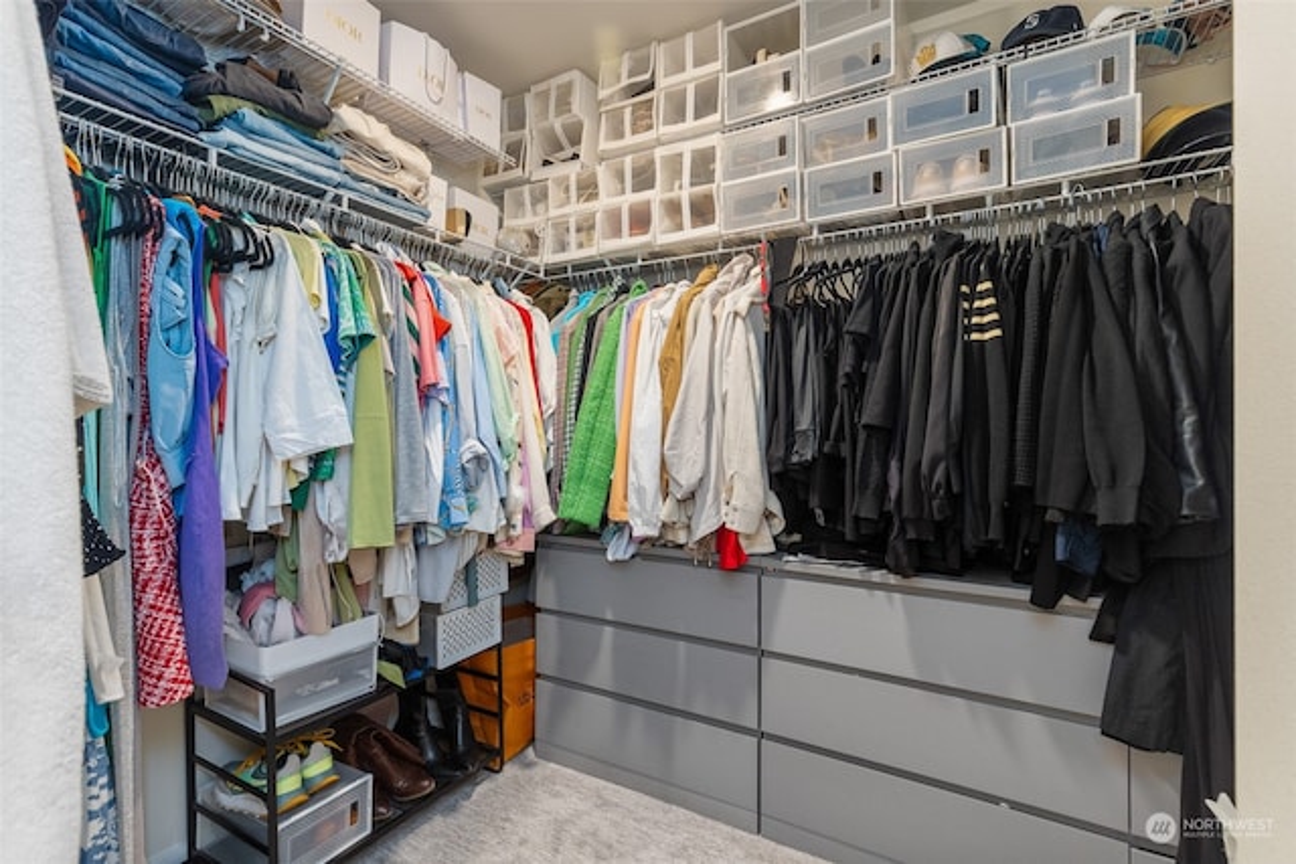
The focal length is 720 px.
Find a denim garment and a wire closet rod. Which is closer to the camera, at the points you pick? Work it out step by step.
Denim garment: at (173, 355), depth ≈ 141.3 cm
Wire closet rod: at (272, 199), depth ≈ 183.3 cm
Depths: 141.3 < 183.3
Closer: denim garment
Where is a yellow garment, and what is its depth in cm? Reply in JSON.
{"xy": [371, 436], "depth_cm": 169.3}
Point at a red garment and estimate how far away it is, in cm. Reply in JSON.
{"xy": [154, 547], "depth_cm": 139.5}
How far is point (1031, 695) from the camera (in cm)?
167.6
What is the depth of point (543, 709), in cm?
242.1
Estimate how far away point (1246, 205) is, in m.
0.605
